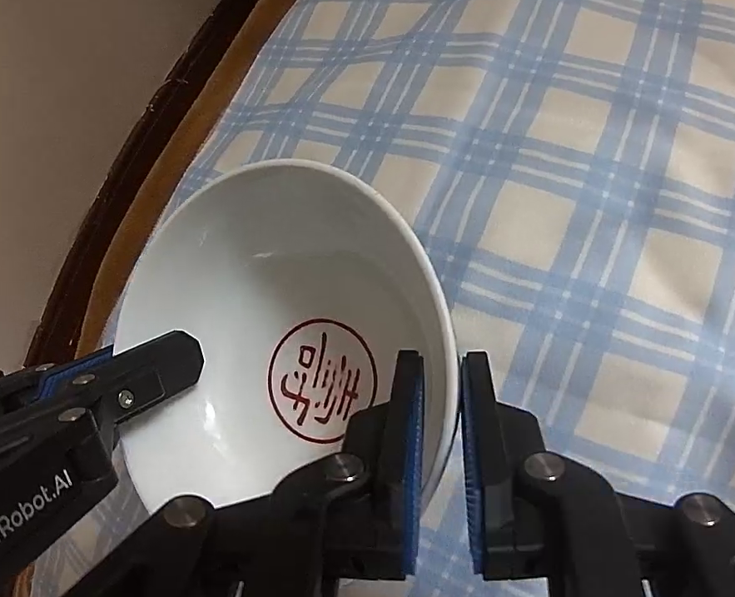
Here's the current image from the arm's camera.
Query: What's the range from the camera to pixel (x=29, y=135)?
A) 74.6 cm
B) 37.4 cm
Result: A
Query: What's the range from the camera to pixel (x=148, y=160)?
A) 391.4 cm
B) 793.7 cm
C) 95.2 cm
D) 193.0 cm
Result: C
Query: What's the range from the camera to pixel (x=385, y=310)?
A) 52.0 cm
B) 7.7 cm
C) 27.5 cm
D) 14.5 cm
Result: D
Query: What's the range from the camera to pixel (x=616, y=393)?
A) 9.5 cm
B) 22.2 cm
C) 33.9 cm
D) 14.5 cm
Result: D
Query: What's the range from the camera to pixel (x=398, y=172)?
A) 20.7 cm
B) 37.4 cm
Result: A
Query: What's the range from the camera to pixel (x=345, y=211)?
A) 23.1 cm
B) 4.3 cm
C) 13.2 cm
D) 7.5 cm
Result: C
